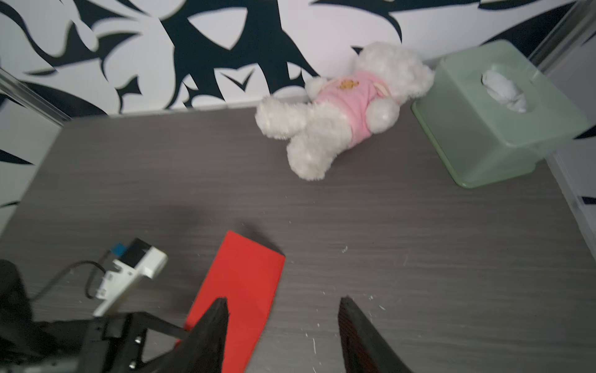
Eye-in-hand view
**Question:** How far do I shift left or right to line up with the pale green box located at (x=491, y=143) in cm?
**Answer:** right: 28.5 cm

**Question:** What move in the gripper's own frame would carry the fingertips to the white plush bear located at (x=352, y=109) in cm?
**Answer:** right: 10.2 cm; up: 4.4 cm; forward: 28.9 cm

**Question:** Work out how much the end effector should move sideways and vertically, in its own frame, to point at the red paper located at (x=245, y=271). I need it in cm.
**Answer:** left: 6.7 cm; down: 16.4 cm

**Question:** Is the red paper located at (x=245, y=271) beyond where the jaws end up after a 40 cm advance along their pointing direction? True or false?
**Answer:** false

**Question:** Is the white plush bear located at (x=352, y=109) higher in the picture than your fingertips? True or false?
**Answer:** true

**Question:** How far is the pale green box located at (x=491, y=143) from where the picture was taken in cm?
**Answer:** 29.2 cm

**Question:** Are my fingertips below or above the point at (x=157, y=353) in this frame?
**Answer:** above

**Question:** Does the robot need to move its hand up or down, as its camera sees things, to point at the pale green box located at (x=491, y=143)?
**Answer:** up

